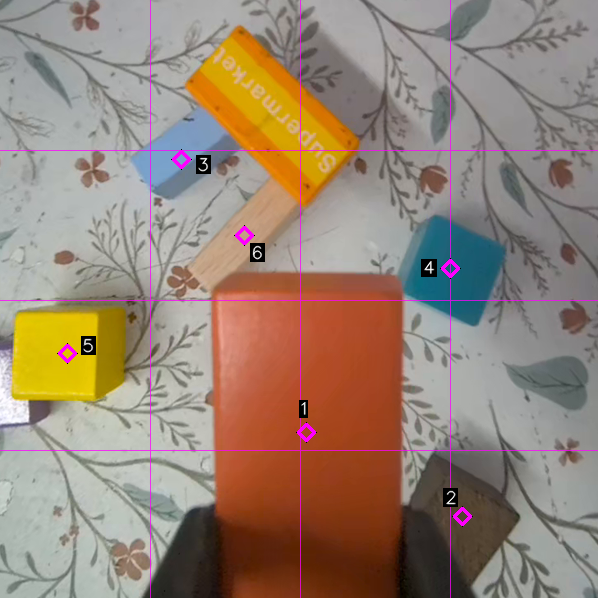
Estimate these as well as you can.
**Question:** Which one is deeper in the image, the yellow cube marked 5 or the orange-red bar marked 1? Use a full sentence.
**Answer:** Comparing the orange-red bar marked 1 with the yellow cube marked 5, the object at greater depth is the yellow cube.

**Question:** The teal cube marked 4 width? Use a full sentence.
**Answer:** The physical width of the teal cube marked 4 comes out to 3.3 cm.

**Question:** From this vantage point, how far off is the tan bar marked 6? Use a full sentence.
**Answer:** In camera coordinates, the tan bar marked 6 has a depth of 19.8 cm.

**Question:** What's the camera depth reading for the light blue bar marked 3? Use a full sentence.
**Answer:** The light blue bar marked 3 has a depth from the camera of 20.2 cm.

